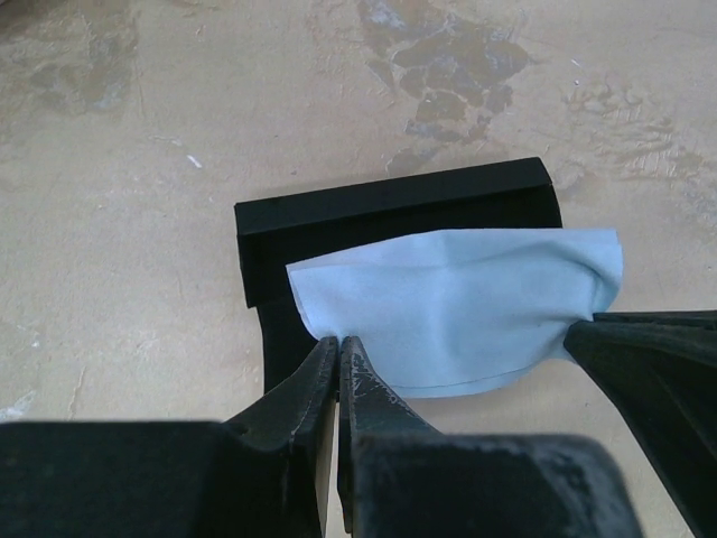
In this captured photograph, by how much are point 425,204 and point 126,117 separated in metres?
0.167

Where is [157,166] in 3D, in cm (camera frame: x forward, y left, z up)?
(23.2, 11.1, 5.7)

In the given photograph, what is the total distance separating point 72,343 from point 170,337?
0.160 ft

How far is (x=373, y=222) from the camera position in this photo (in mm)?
215

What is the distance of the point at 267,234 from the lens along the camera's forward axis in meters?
0.204

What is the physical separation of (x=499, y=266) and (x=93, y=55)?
0.781 feet

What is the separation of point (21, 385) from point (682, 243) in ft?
1.242

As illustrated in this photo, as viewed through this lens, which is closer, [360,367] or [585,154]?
[360,367]

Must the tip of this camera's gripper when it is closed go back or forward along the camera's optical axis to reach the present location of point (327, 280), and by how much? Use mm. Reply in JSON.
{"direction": "forward", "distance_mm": 19}

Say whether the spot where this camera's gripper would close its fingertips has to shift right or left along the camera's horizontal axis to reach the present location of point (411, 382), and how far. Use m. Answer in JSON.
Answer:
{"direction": "right", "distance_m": 0.027}

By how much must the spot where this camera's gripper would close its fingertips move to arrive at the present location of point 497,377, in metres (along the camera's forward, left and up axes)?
(0.024, -0.061, -0.016)

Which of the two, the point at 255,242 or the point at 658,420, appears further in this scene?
the point at 255,242

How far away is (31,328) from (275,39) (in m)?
0.201

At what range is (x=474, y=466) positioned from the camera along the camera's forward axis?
0.031 metres

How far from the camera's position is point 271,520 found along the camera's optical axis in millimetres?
51

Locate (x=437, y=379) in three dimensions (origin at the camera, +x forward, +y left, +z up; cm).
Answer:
(17.5, -2.9, -4.3)

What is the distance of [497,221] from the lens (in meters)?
0.225

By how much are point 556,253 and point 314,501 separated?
142 millimetres

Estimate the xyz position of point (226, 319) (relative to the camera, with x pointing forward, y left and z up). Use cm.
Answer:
(23.0, 7.3, -2.5)

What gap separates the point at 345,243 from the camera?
0.710 ft

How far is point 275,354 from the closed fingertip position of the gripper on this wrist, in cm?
8.8

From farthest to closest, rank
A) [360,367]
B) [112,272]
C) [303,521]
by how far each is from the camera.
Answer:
[112,272] > [360,367] > [303,521]

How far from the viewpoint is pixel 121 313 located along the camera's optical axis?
0.224 m

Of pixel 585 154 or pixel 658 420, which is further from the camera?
pixel 585 154

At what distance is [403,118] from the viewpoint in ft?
0.821

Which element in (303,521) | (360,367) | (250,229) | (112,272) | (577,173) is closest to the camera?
(303,521)

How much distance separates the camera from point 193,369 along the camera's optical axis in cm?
22.7
